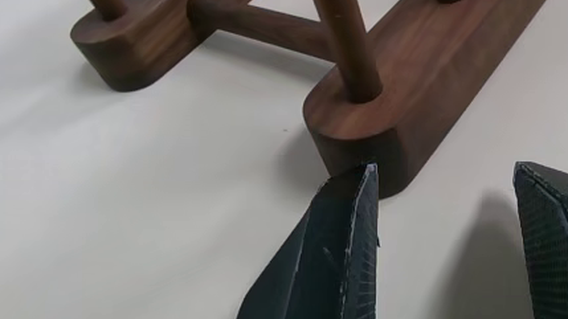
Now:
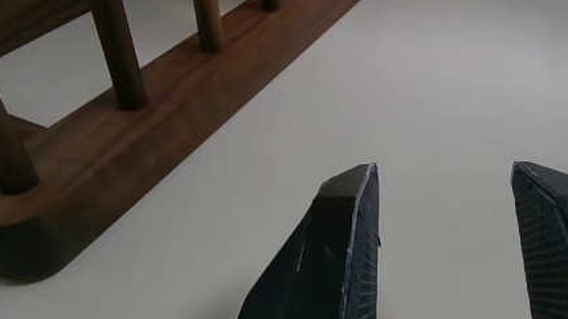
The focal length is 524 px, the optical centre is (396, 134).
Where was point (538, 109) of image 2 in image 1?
out of view
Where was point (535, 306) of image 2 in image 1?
on the gripper
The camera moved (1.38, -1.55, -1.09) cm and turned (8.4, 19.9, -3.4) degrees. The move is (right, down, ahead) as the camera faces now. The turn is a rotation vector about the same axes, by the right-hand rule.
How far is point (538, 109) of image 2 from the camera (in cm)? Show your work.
Match in image 1: out of view, so can't triangulate
Depth: about 20.4 cm
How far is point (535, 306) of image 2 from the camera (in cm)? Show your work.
Match in image 1: it moves with the camera, so can't triangulate
Depth: about 8.6 cm
